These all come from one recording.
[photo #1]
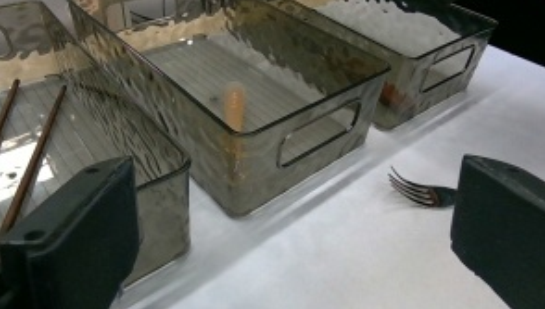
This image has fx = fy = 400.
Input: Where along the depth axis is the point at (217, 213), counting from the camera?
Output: approx. 28.4cm
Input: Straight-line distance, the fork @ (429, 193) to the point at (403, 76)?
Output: approx. 9.9cm
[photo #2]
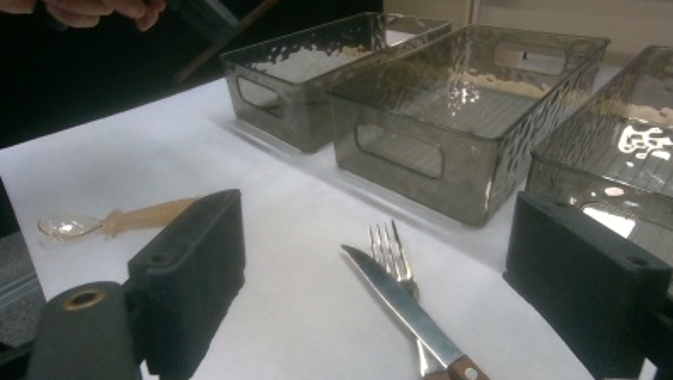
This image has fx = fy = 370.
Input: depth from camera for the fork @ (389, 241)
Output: approx. 27.4cm
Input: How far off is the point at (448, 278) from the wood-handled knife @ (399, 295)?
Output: approx. 4.0cm
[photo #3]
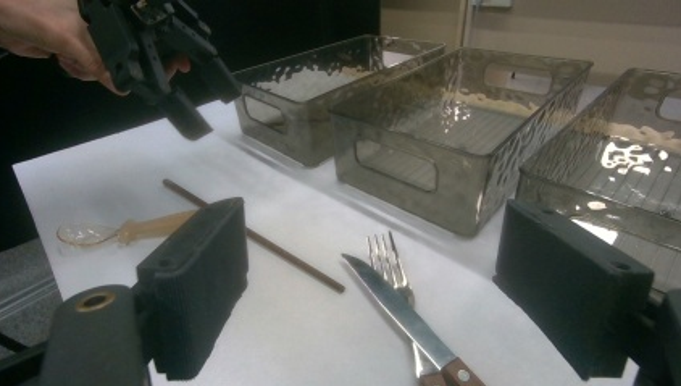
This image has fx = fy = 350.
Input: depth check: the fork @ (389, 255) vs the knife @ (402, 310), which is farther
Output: the fork
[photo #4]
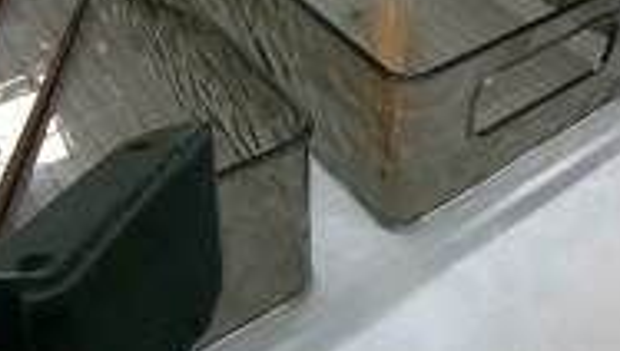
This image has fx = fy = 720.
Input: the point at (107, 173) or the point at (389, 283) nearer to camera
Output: the point at (107, 173)
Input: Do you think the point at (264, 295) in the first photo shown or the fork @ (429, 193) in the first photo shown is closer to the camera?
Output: the point at (264, 295) in the first photo shown
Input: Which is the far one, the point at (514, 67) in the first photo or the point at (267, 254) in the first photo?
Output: the point at (514, 67) in the first photo
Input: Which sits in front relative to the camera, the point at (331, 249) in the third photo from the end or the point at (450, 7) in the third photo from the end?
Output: the point at (331, 249) in the third photo from the end
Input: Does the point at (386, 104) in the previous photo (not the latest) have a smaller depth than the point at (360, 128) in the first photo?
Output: no
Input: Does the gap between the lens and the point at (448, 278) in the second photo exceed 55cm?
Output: no
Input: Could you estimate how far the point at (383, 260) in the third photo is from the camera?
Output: approx. 26.8cm
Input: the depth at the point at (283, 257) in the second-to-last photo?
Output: approx. 27.9cm
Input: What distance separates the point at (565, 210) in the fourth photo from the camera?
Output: approx. 28.5cm
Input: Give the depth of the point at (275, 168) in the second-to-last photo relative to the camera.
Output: approx. 39.3cm
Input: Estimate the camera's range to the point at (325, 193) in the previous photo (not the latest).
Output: approx. 34.7cm
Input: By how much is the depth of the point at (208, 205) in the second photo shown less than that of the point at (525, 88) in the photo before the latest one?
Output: 35.4cm
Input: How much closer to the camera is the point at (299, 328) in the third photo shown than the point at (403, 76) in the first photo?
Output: 11.1cm
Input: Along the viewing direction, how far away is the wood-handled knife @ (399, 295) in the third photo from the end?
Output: approx. 22.5cm
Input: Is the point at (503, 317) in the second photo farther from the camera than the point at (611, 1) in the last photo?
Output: no
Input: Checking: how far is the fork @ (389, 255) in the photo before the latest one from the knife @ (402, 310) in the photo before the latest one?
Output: approx. 5.7cm
